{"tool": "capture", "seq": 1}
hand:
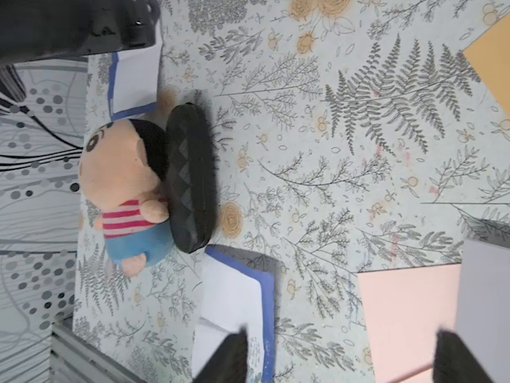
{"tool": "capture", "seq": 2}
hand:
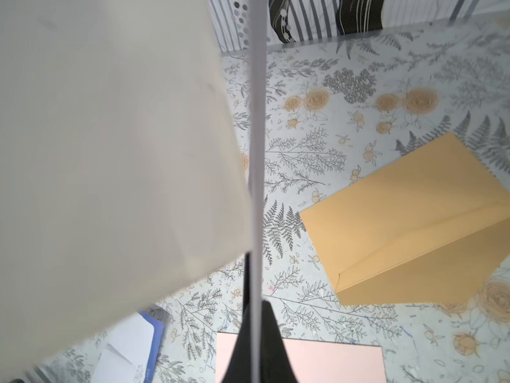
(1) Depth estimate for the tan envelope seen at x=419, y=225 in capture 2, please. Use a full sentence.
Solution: Looking through the camera, the tan envelope seen at x=419, y=225 in capture 2 is about 25.9 centimeters away.
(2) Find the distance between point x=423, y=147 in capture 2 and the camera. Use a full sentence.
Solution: From the lens, point x=423, y=147 in capture 2 is about 28.0 centimeters away.
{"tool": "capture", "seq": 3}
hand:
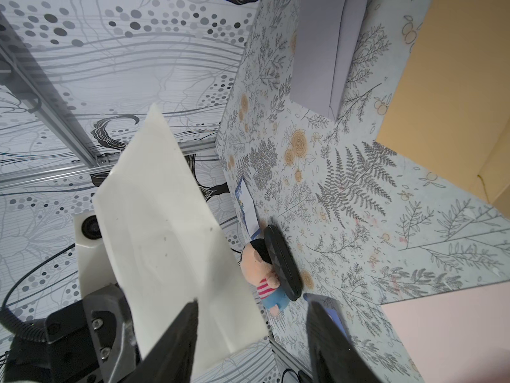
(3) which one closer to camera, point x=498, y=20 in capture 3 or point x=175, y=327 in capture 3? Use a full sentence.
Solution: From the camera's viewpoint, the closer of point x=498, y=20 in capture 3 and point x=175, y=327 in capture 3 is point x=175, y=327 in capture 3.
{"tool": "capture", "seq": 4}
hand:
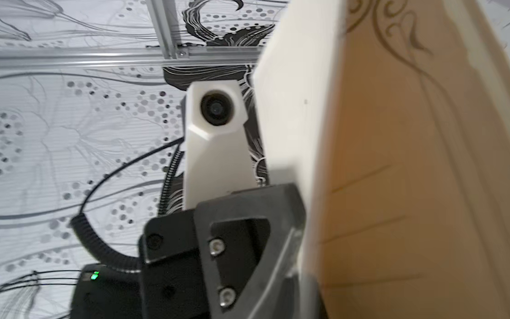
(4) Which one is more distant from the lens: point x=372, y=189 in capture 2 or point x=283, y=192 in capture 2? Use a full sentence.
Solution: When point x=372, y=189 in capture 2 and point x=283, y=192 in capture 2 are compared by camera distance, the farther is point x=283, y=192 in capture 2.
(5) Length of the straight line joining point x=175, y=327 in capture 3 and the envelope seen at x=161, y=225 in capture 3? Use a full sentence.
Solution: The straight-line distance between point x=175, y=327 in capture 3 and the envelope seen at x=161, y=225 in capture 3 is 6.0 centimeters.
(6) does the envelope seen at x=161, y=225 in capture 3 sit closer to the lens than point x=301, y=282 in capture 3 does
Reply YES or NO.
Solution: YES
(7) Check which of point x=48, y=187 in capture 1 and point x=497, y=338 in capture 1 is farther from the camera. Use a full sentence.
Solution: When point x=48, y=187 in capture 1 and point x=497, y=338 in capture 1 are compared by camera distance, the farther is point x=48, y=187 in capture 1.
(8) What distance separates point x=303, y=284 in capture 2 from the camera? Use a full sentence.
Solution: Point x=303, y=284 in capture 2 appears at a camera distance of 29.5 centimeters.
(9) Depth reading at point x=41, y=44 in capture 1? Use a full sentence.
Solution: Looking through the camera, point x=41, y=44 in capture 1 is about 32.9 centimeters away.
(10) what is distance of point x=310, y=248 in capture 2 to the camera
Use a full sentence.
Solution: The range from the camera to point x=310, y=248 in capture 2 is 30.4 centimeters.
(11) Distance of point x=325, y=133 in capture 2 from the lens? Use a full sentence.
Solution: Point x=325, y=133 in capture 2 appears at a camera distance of 34.1 centimeters.
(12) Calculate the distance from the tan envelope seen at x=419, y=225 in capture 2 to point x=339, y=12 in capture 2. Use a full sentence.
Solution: The distance of the tan envelope seen at x=419, y=225 in capture 2 from point x=339, y=12 in capture 2 is about 35.3 centimeters.
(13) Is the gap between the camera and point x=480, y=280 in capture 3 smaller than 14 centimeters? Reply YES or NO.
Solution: NO
